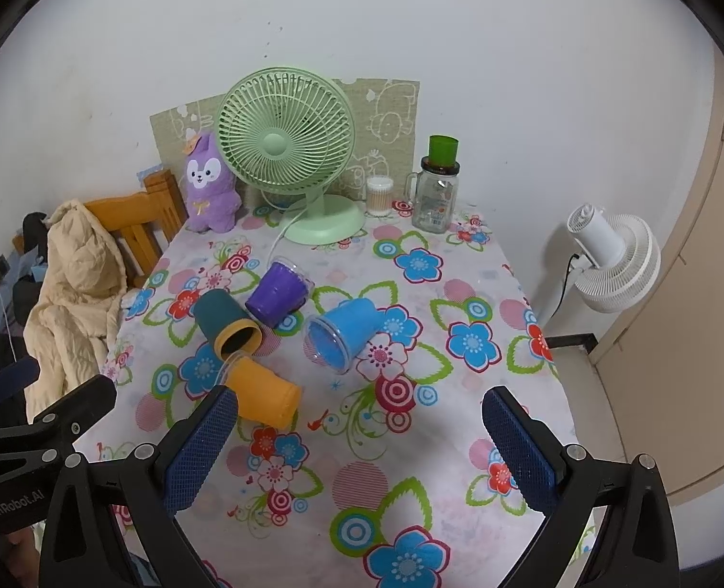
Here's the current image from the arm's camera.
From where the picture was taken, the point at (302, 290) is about 40.1 cm away.
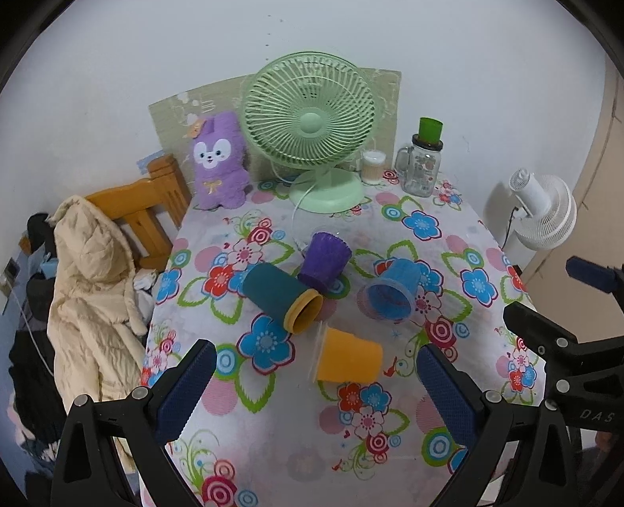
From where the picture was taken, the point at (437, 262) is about 40.1 cm away.
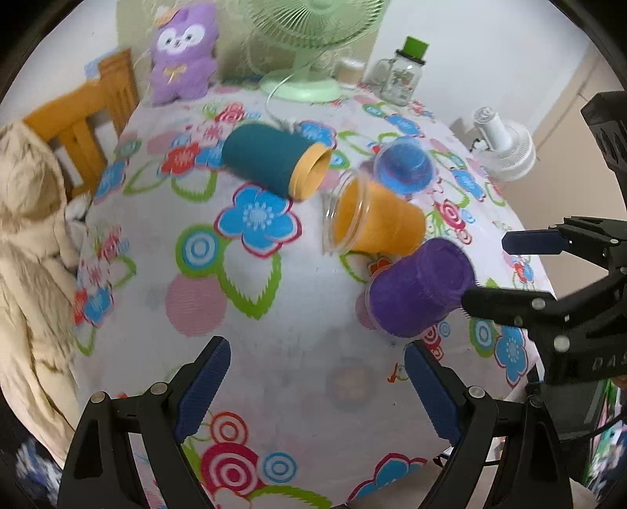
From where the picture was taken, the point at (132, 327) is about 16.1 cm away.
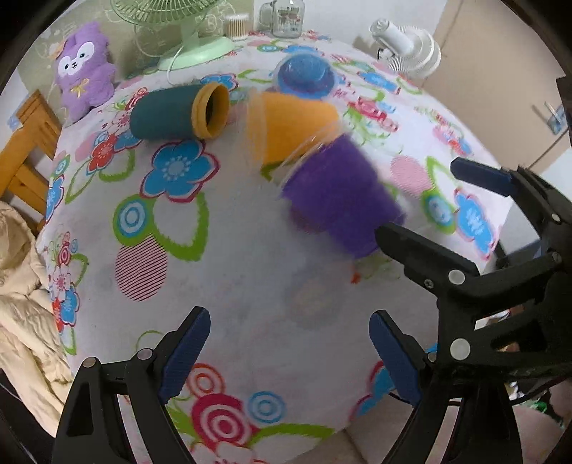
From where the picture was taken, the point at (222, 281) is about 15.9 cm away.
